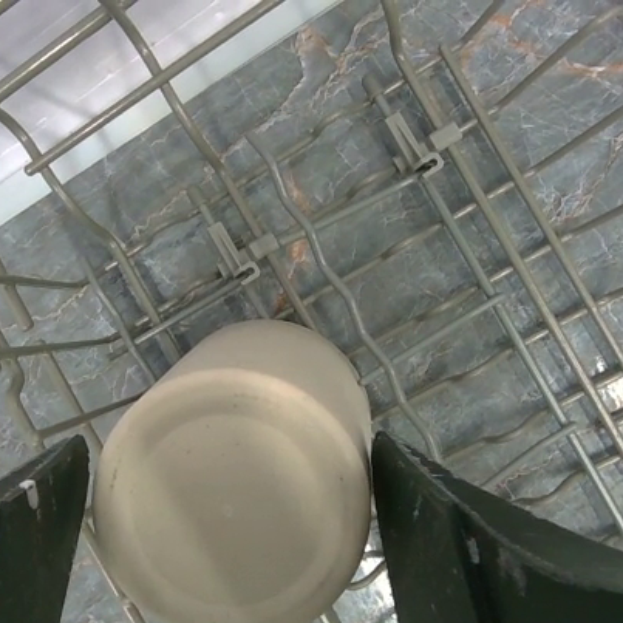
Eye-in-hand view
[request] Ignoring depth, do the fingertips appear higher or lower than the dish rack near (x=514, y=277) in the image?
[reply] Lower.
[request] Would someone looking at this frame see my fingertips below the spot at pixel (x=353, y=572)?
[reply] No.
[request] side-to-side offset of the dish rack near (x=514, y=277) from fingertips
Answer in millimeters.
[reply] Right by 115 mm.
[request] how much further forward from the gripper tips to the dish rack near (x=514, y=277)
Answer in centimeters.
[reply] 10.6 cm.
